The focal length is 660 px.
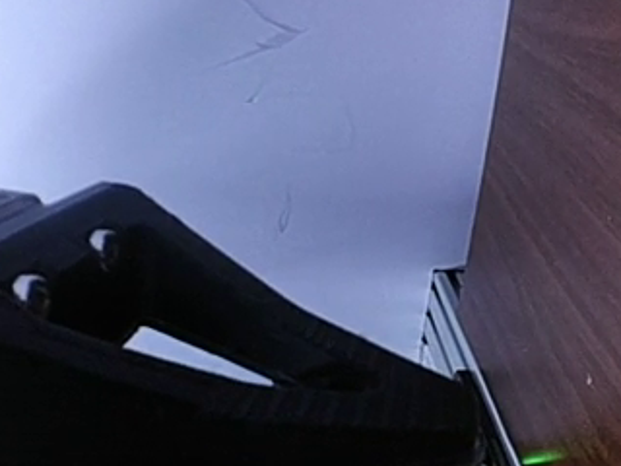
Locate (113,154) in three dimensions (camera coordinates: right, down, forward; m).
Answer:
(-0.160, -0.063, 0.517)

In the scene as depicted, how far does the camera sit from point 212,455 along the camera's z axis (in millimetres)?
75

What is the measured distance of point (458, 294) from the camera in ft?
1.770

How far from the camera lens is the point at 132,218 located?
4.35 inches

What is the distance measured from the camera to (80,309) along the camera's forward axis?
96mm

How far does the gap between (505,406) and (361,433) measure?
370 millimetres

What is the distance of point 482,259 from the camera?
0.471 metres

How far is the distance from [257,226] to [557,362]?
29.1 cm

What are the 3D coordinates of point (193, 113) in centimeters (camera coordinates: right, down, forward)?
(-9.2, -9.2, 50.3)

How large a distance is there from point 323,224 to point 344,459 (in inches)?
18.82

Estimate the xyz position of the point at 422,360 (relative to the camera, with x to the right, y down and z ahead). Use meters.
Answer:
(0.107, 0.123, 0.622)

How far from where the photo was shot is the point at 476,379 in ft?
1.553

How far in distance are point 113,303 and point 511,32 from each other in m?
0.373

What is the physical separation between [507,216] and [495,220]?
0.025 meters

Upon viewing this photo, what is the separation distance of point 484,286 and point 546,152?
13.4 centimetres

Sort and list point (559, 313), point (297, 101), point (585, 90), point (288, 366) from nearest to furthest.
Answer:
1. point (288, 366)
2. point (585, 90)
3. point (559, 313)
4. point (297, 101)

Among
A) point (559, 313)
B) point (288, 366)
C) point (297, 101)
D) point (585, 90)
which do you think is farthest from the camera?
point (297, 101)

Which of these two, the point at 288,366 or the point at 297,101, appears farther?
the point at 297,101

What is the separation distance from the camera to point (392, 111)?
0.500 metres

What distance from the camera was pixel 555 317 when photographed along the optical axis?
34.6 cm

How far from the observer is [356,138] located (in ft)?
1.687

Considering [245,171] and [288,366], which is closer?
[288,366]
